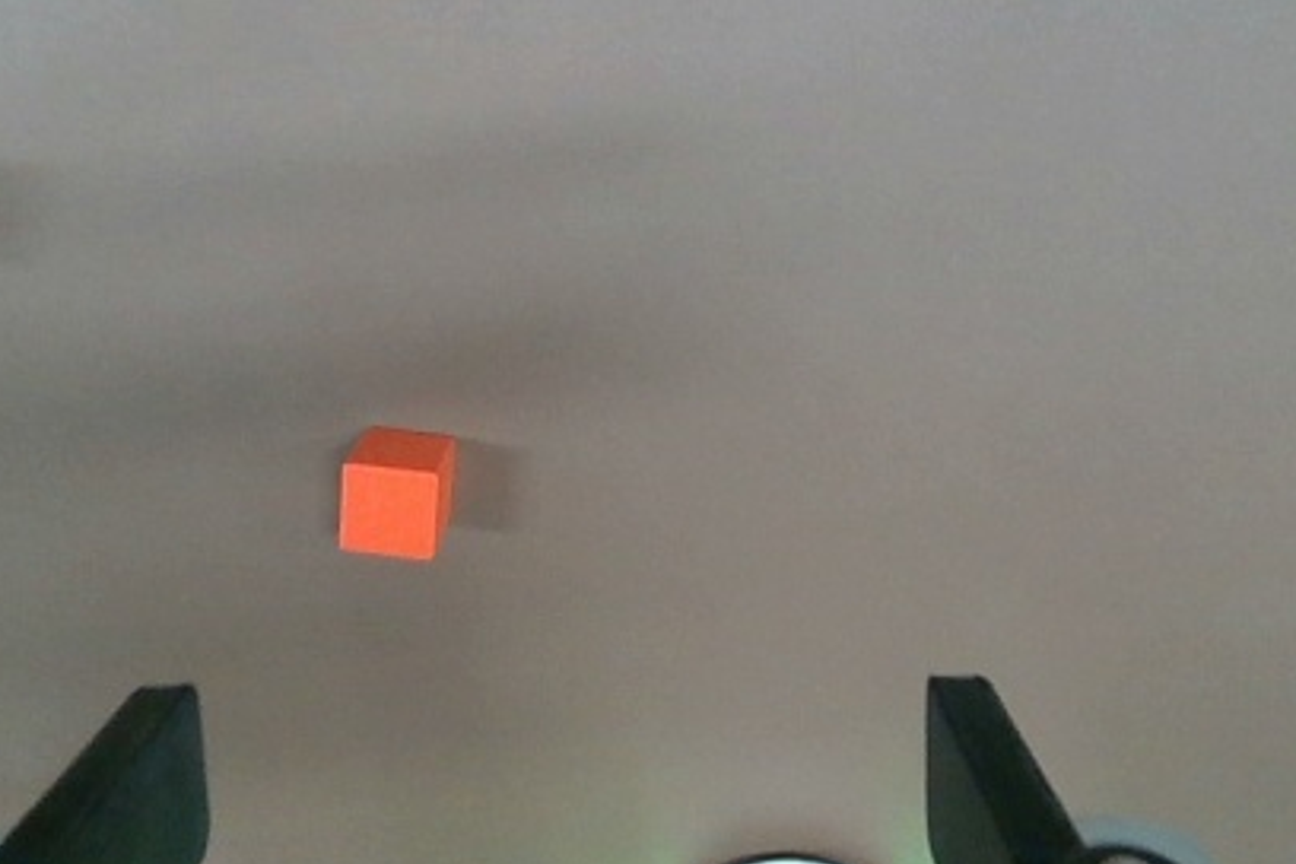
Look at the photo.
1.3 inches of clearance, enough for the orange block seen at <395, 471>?
Answer:
no
Tell me the distance from the camera to the orange block seen at <395, 471>. Round it. Don't use digits.
Answer:
twenty-five inches
